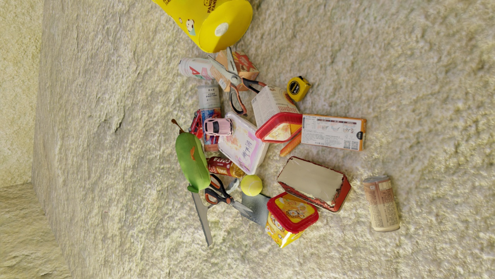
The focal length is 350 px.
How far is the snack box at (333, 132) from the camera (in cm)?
85.1
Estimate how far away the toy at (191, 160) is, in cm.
115.2
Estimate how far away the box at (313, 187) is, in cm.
87.2
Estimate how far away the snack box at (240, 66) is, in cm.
103.4
